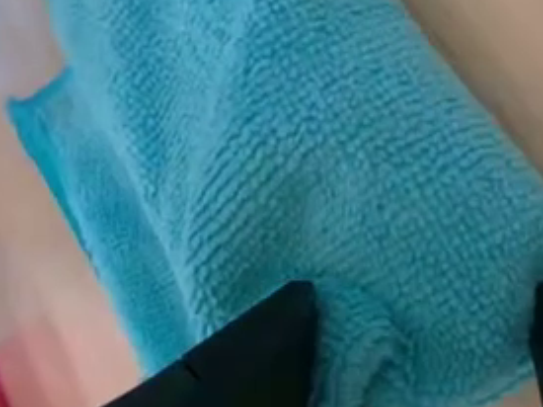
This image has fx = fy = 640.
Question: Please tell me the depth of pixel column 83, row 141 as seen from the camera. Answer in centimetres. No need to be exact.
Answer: About 18 cm.

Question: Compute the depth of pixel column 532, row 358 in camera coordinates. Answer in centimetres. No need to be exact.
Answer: 10 cm.

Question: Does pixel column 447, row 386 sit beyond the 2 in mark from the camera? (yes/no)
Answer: Yes.

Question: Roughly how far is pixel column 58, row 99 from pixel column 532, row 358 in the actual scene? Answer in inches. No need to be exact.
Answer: ~6 in

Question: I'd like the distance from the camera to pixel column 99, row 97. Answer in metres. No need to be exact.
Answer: It's about 0.16 m away.

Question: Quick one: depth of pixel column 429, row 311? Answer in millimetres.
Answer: About 103 mm from the camera.

